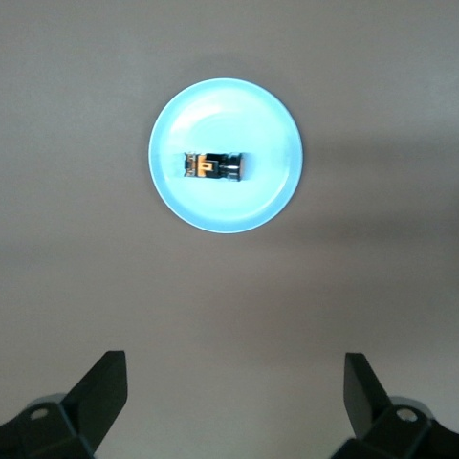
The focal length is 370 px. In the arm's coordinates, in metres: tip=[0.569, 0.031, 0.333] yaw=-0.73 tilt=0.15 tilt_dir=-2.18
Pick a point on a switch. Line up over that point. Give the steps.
Switch: at (215, 167)
Where the gripper would land: (245, 222)
Gap right in the image ≈ -0.033 m
Gap up in the image ≈ 0.073 m
Image right, in the arm's axes = (cos(yaw), sin(yaw)) = (cos(-0.73), sin(-0.73)) = (0.745, -0.667)
Image up, in the arm's axes = (-sin(yaw), cos(yaw)) = (0.667, 0.745)
Move = gap right * image right + gap up * image up = -0.033 * (0.745, -0.667) + 0.073 * (0.667, 0.745) = (0.024, 0.076) m
New position = tip + move = (0.569, 0.031) + (0.024, 0.076) = (0.593, 0.107) m
Length of the move = sqrt(0.024^2 + 0.076^2) = 0.080 m
Lined up before moving (within 0.02 m)? 0.080 >= 0.02, so no
